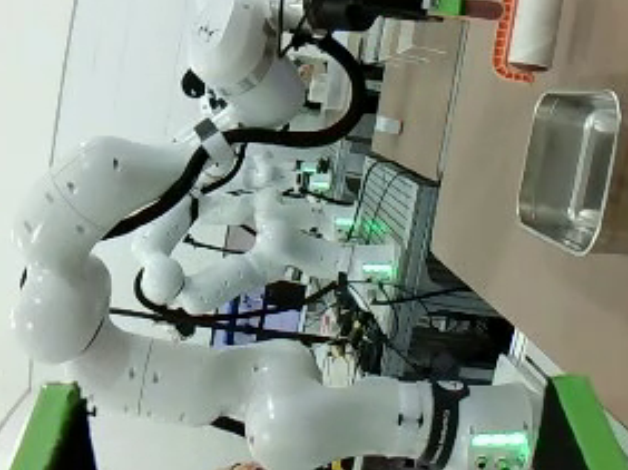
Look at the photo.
Input: How much distance separates the camera from the surface at (350, 277)? Answer in feet.
Output: 7.2 ft
Input: How much distance separates the camera from the surface at (408, 346)? Answer in feet.
Output: 7.3 ft
Input: How much distance separates the camera from the surface at (471, 99)? Answer in feet.
Output: 3.7 ft
Input: How much distance separates the camera from the surface at (428, 145)? Answer in feet.
Output: 7.1 ft
